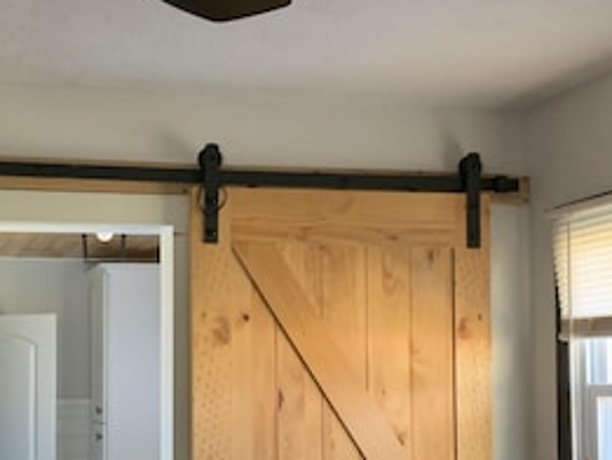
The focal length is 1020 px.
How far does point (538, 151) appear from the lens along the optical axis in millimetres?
3358

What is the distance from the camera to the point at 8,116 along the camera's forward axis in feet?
9.53

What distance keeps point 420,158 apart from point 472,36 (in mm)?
654

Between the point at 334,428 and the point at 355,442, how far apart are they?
0.08m

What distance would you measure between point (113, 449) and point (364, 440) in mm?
3045

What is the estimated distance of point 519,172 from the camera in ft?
11.1

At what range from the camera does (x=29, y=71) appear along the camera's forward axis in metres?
2.79

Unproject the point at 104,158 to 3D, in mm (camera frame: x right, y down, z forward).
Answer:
(-585, -210, 2967)

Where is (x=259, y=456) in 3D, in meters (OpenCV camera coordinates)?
(-0.13, 0.66, 2.95)

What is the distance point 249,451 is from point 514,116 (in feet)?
4.44

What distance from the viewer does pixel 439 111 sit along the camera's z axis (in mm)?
3335

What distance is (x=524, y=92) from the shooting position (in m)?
3.21

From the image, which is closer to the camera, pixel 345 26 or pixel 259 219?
pixel 345 26

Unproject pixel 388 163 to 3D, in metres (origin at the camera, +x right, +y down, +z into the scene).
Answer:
(0.24, -0.20, 3.25)

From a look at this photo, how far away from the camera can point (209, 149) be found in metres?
3.01

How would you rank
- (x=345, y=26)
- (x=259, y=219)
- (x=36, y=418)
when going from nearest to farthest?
1. (x=345, y=26)
2. (x=259, y=219)
3. (x=36, y=418)

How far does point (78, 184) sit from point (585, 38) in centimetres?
138

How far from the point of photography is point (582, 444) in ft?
10.0

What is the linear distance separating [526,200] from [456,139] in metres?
0.29

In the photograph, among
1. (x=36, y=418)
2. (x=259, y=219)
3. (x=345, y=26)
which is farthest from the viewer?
(x=36, y=418)

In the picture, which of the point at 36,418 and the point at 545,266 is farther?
the point at 36,418

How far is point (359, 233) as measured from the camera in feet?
10.3
